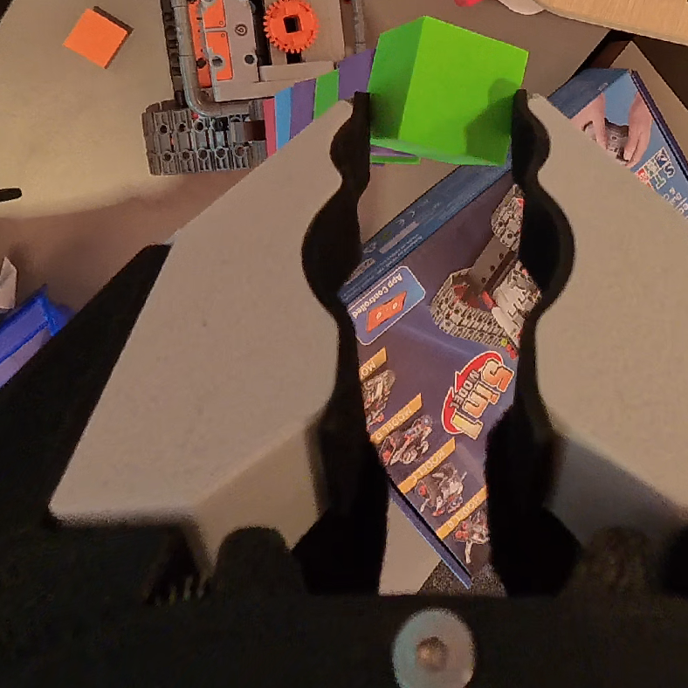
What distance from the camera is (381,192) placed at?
19.71 inches

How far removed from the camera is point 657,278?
0.274 ft

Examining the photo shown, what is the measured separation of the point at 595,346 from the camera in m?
0.077

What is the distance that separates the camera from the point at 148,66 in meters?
0.436
